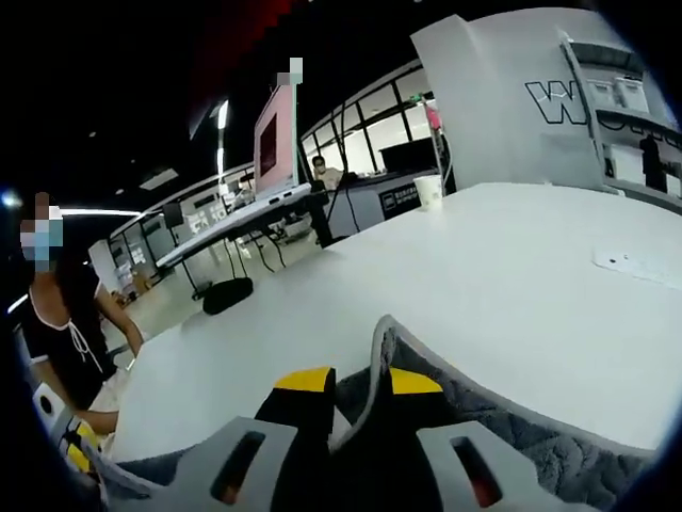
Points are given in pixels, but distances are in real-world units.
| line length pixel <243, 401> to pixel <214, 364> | 10.7 cm |
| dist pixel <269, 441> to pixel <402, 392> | 5.6 cm |
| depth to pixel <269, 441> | 4.8 cm |
